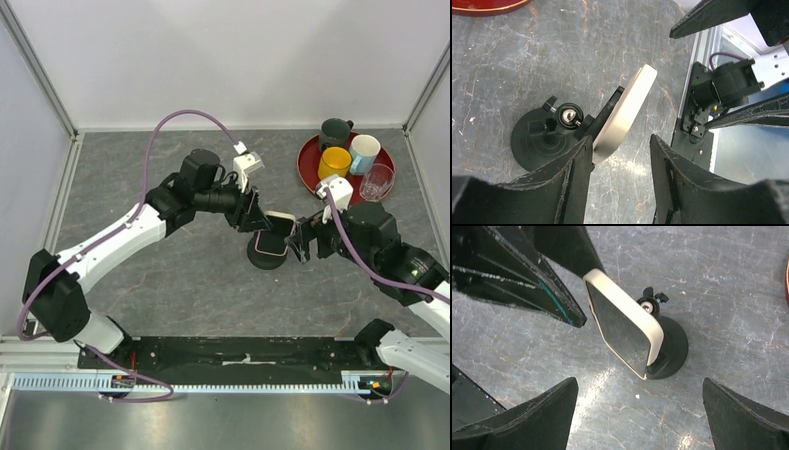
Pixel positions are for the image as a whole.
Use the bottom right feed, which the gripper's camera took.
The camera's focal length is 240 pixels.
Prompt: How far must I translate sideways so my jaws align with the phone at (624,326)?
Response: Left: 1.1 cm

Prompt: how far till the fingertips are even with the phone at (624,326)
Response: Roughly 4.5 cm

